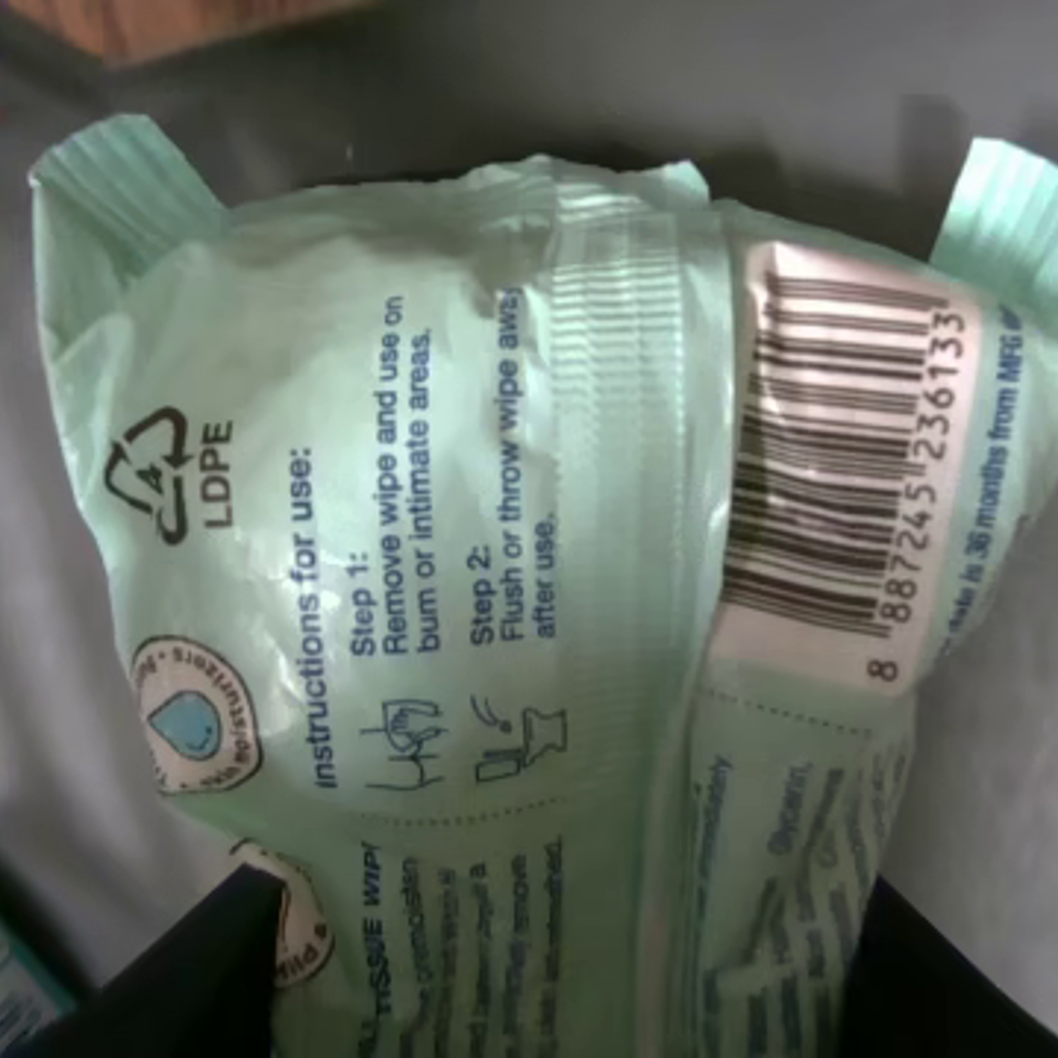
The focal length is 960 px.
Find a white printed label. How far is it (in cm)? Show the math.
Position in the image: (862, 327)
Endpoints: (810, 675), (869, 262)
Apparent span = √((869 − 810)² + (675 − 262)²) = 417 px
True span ≈ 2.8 cm
Depth = focal length × true span ÷ apparent span = 960 × 2.8 ÷ 417 = 6.4 cm
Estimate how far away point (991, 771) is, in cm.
9.2
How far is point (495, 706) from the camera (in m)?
0.065
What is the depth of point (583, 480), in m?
0.061
